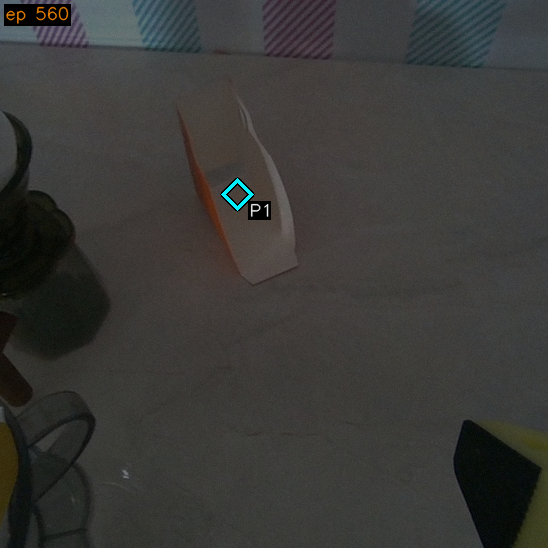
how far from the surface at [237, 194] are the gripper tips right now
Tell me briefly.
Around 37.1cm to the surface at [237, 194].
